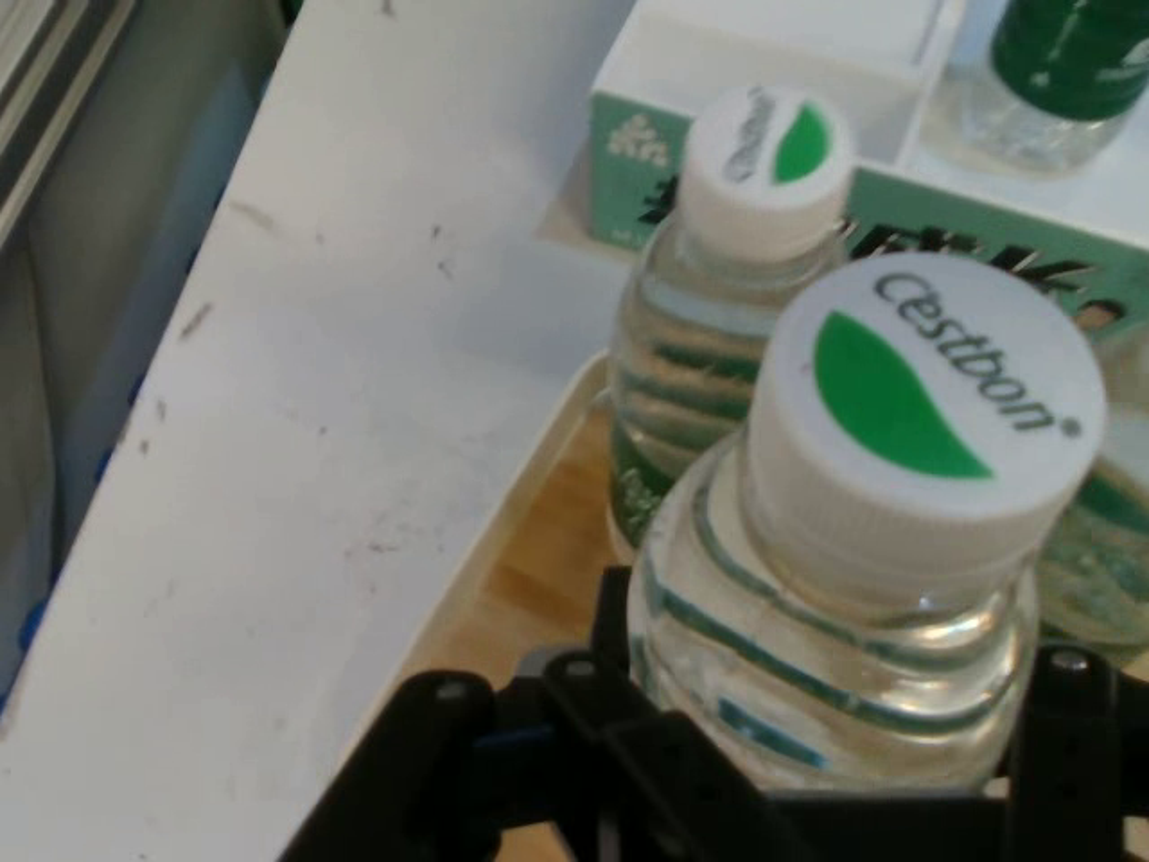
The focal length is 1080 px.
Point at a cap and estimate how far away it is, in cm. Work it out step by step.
Location: (767, 162)
Endpoints: (749, 261), (782, 88)
Span in pixels = √((782 − 749)² + (261 − 88)²) = 176 px
Physical span ≈ 3.4 cm
Distance from the camera = focal length × physical span ÷ span in pixels = 1080 × 3.4 ÷ 176 = 20.9 cm
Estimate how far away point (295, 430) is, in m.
0.404
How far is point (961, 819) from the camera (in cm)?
11.0
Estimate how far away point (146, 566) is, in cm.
38.0
